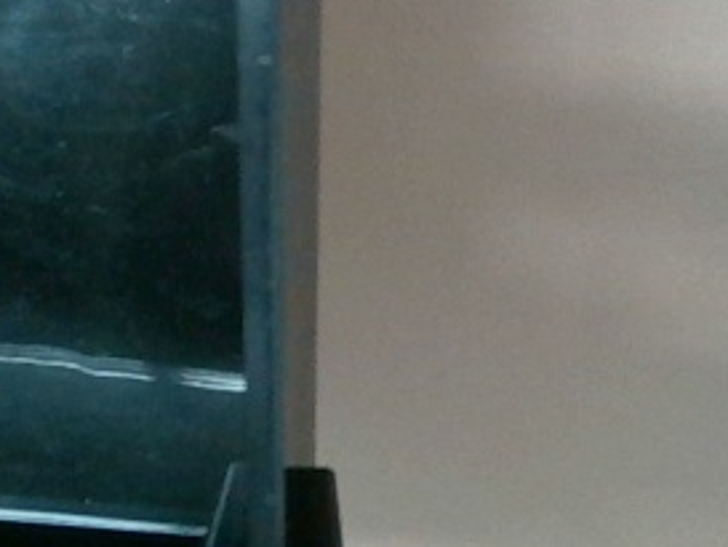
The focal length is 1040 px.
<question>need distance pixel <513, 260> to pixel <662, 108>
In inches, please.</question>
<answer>2.4 inches</answer>
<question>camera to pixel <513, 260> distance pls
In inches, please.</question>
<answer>12.1 inches</answer>
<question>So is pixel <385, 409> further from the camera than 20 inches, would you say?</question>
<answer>no</answer>
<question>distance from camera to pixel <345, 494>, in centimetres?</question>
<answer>34.3 centimetres</answer>
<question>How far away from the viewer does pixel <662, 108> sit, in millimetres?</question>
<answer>286 millimetres</answer>
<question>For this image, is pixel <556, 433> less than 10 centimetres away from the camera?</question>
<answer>no</answer>
